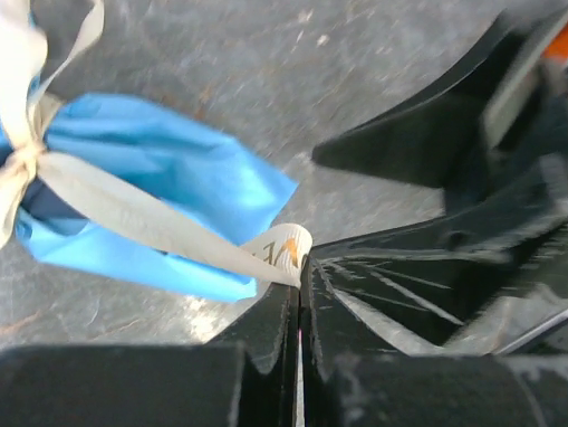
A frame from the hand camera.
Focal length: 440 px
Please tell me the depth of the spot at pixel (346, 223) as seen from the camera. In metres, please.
0.389
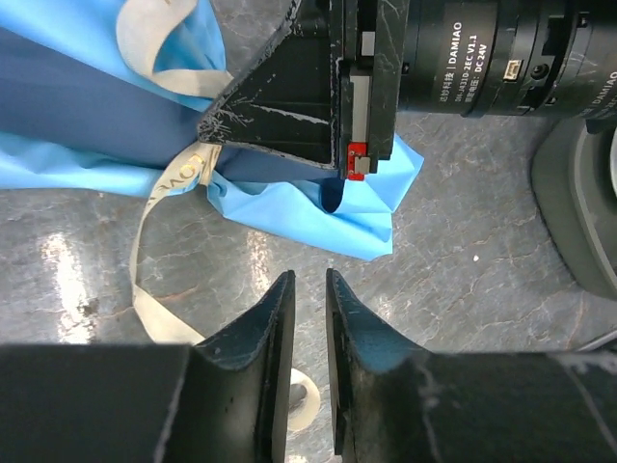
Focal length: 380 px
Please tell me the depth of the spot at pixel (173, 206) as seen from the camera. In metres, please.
0.266
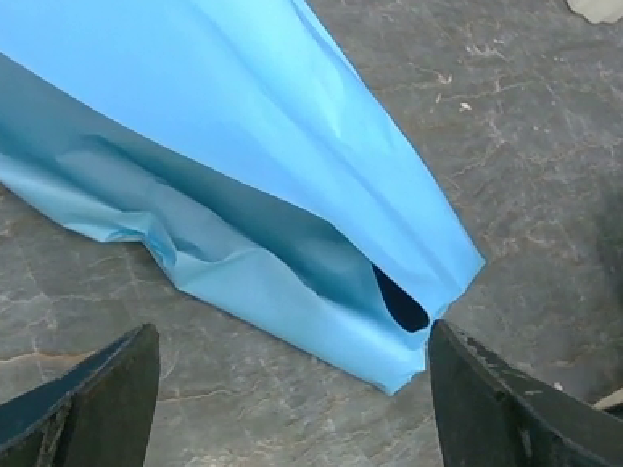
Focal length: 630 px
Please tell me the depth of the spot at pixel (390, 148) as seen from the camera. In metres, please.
0.310
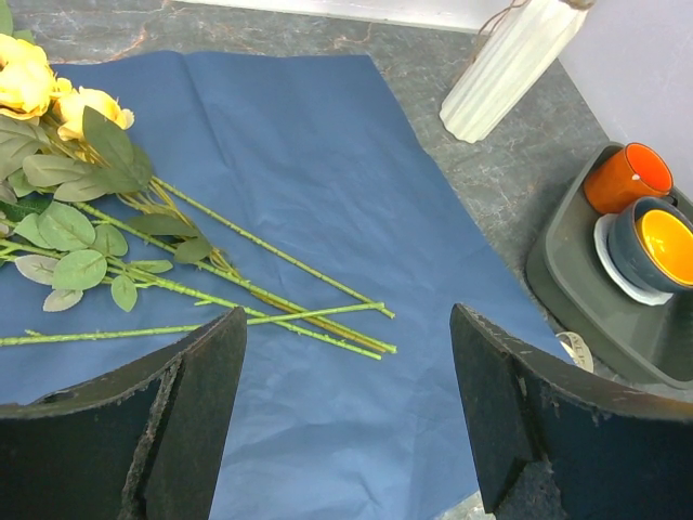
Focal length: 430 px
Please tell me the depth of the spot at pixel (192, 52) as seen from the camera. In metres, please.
0.515
